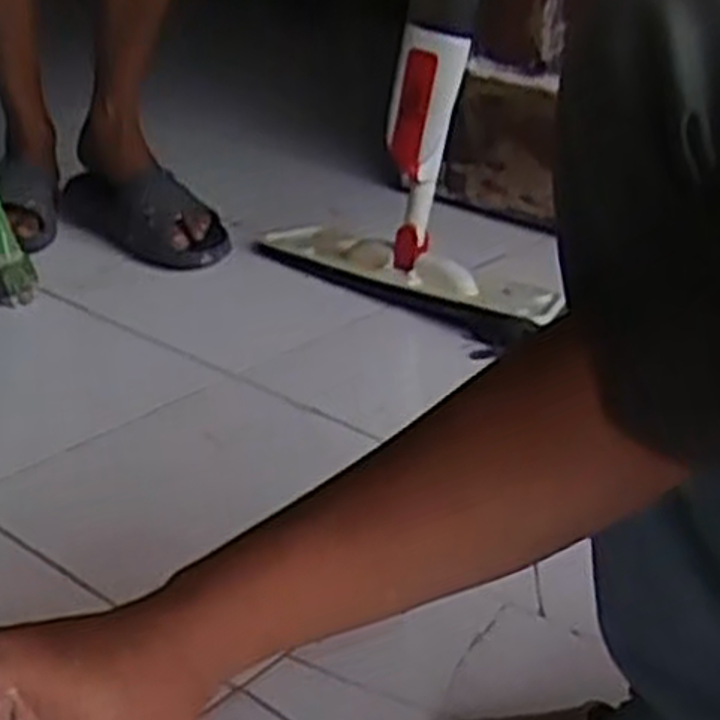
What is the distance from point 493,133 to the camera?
61.38 inches

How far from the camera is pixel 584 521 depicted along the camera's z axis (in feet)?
1.446

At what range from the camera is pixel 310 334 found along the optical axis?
3.807 ft

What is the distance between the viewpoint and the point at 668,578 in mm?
533

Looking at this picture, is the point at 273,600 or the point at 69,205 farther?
the point at 69,205

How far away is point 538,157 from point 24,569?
3.258ft

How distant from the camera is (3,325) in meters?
1.144

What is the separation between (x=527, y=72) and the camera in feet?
5.039

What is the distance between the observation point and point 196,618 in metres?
0.375

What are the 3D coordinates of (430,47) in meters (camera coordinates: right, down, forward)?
(0.074, -0.328, 1.200)

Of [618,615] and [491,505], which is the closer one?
[491,505]

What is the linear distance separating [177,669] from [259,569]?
1.96 inches

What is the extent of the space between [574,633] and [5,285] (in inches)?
27.52

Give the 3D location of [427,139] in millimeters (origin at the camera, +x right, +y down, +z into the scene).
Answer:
(73, -238, 1232)

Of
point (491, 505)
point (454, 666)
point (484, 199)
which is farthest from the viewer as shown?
point (484, 199)

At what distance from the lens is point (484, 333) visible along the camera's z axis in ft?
3.770

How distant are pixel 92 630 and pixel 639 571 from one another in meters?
0.285

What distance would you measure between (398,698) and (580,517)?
28.1 cm

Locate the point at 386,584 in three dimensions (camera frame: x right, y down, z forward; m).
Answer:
(0.010, 0.085, 0.411)

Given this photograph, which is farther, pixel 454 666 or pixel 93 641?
pixel 454 666

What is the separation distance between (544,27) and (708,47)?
1111mm

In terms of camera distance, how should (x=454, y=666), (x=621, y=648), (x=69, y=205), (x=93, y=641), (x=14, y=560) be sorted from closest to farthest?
(x=93, y=641)
(x=621, y=648)
(x=454, y=666)
(x=14, y=560)
(x=69, y=205)

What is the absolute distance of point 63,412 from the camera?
3.812 feet
